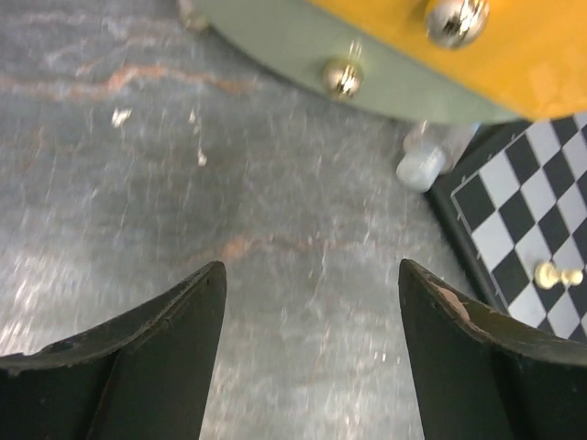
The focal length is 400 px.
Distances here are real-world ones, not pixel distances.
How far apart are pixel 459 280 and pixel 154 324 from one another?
0.273 meters

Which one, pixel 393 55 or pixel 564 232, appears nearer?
pixel 393 55

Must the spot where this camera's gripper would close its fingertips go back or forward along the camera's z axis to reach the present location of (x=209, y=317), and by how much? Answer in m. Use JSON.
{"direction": "back", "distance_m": 0.024}

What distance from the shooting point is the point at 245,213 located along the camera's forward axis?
0.803ft

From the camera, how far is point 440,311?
3.81 inches

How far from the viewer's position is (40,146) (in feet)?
0.669

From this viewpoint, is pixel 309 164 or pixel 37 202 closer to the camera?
pixel 37 202

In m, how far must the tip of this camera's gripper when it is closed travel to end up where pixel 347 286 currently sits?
0.128

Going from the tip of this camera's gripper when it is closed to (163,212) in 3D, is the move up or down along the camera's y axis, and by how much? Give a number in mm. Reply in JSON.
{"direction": "up", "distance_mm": 23}

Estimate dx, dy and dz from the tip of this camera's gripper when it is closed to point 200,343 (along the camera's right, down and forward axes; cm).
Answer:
(-3.4, 1.7, -3.3)

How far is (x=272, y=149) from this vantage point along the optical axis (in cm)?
25.4

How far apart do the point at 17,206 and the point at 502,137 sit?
1.086ft

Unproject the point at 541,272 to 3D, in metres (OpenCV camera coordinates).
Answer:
(0.206, 0.044, 0.316)

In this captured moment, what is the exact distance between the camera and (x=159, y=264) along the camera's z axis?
22.3 cm

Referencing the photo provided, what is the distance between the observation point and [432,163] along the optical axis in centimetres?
26.7

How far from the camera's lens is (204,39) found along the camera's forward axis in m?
0.240

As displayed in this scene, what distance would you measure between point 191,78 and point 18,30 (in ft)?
0.274

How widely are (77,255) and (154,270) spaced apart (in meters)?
0.038

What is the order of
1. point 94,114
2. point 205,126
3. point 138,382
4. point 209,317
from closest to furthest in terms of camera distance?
point 138,382, point 209,317, point 94,114, point 205,126

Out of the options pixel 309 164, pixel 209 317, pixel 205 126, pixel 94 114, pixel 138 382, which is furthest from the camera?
pixel 309 164

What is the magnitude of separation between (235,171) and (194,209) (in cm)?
3.4

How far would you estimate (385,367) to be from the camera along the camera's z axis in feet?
0.920

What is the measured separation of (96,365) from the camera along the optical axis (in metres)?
0.063

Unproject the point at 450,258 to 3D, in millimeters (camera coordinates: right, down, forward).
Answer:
(126, 30, 310)

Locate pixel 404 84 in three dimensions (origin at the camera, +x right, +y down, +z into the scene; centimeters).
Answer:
(6.2, -7.5, 21.6)

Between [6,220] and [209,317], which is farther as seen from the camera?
[6,220]

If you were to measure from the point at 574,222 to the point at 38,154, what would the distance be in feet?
1.352
